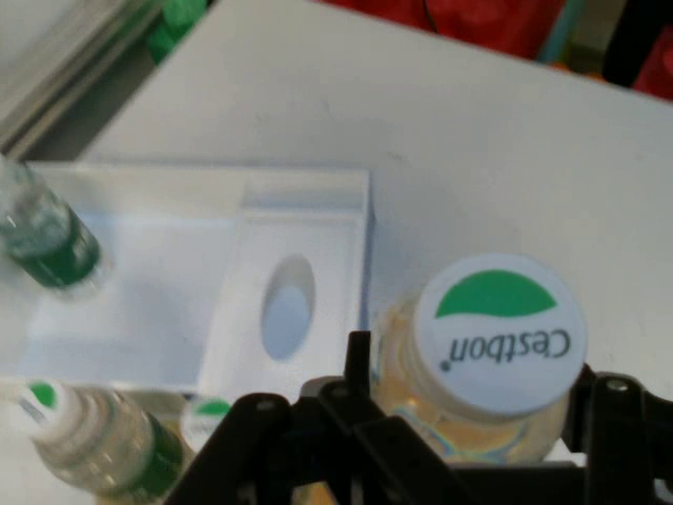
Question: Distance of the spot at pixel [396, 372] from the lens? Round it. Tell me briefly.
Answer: Approximately 0.15 m.

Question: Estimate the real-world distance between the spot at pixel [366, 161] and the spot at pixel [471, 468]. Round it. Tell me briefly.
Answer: About 0.53 m.

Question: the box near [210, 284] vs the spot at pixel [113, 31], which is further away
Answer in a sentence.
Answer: The spot at pixel [113, 31] is further away.

